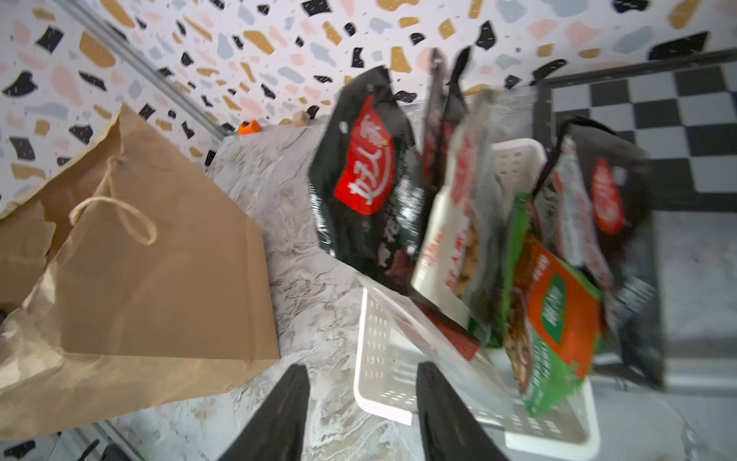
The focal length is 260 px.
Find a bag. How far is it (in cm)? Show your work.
Pixel: (142, 324)
Endpoints: (102, 131), (141, 408)
Span in the image = sqrt((141 - 102)**2 + (408 - 131)**2) = 280 px
True span ~ 29.8 cm
Depth = focal length * true span / span in the image = 260 * 29.8 / 280 = 27.7 cm
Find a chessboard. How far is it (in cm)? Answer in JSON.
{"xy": [666, 104], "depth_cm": 30.3}
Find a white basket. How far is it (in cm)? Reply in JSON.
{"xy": [561, 434], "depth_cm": 21.4}
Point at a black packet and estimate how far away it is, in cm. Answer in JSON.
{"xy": [367, 194], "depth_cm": 21.8}
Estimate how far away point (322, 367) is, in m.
0.391
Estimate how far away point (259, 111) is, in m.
0.719
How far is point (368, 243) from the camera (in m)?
0.227
